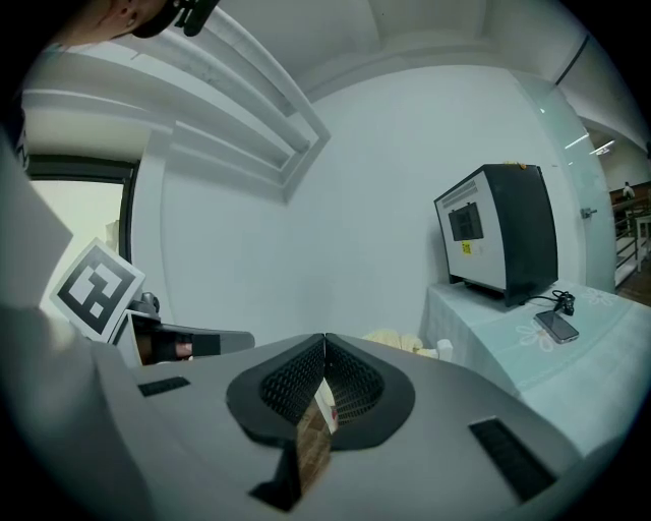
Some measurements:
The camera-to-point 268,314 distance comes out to 902 millimeters.
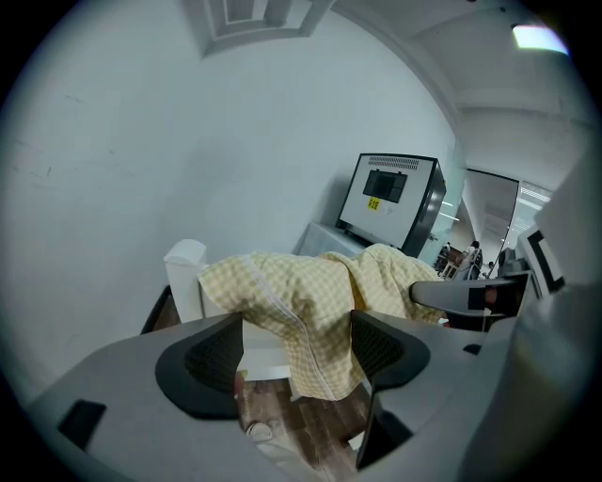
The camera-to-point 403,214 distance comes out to 516 millimeters.
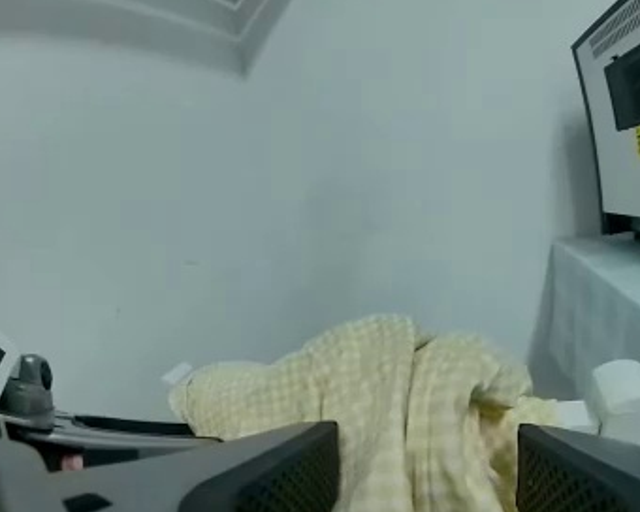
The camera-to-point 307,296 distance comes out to 1161 millimeters.
